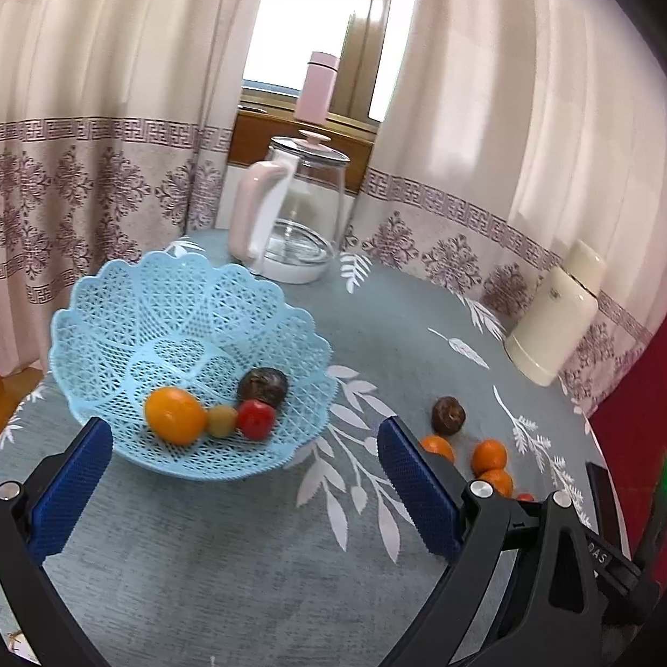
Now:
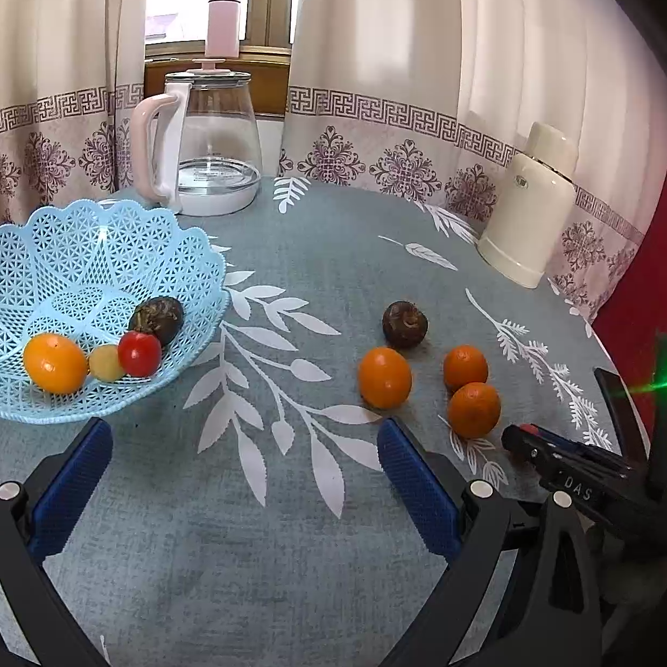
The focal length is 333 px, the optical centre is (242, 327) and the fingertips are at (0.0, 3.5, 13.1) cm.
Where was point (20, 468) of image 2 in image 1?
[136, 508]
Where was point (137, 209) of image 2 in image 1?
[245, 276]
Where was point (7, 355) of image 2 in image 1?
[113, 394]
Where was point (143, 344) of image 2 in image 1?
[264, 414]
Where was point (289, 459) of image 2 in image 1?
[363, 517]
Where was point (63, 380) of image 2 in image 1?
[187, 433]
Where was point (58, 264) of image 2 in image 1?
[162, 310]
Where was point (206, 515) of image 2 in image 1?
[305, 557]
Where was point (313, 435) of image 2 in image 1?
[380, 499]
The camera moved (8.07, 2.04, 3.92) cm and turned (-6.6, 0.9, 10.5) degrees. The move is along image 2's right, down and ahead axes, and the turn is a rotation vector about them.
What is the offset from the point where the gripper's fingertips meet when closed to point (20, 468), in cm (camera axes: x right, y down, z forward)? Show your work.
In image 1: (136, 508)
Lens distortion: too large to triangulate
Depth ~ 15.1 cm
Right of the camera ~ -13.1 cm
Down from the camera ~ 8.3 cm
Offset = (right, down, depth) - fingertips = (-13.1, 8.3, 15.1) - (0.0, 3.5, 13.1) = (-13.1, 4.8, 2.0) cm
Would the fingertips close on that exact spot? no
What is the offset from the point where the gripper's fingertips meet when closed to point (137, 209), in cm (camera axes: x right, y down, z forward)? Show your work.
In image 1: (245, 276)
Lens distortion: too large to triangulate
Depth ~ 27.6 cm
Right of the camera ~ -9.5 cm
Down from the camera ~ -10.6 cm
Offset = (right, down, depth) - fingertips = (-9.5, -10.6, 27.6) - (0.0, 3.5, 13.1) = (-9.5, -14.1, 14.5) cm
Would the fingertips close on that exact spot? no
